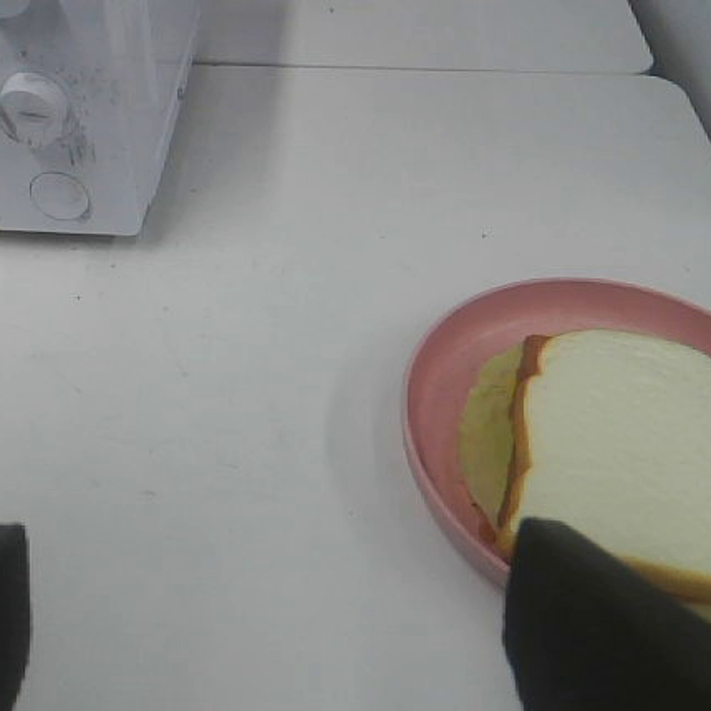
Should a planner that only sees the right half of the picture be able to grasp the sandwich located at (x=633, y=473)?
yes
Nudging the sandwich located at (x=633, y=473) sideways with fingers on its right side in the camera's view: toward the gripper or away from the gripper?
toward the gripper
